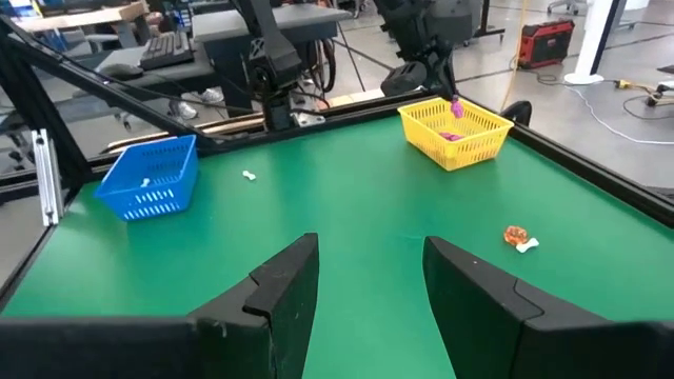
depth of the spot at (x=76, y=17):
184.8 centimeters.
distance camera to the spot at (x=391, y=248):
38.4 centimeters.
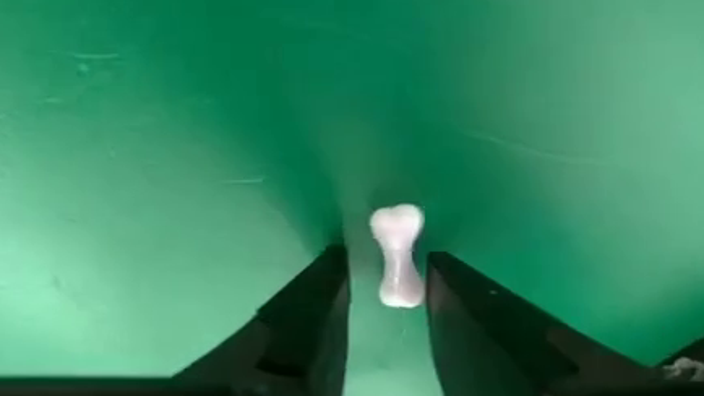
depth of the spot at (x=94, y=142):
8.8 centimeters.
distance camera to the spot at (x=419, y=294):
11.8 centimeters.
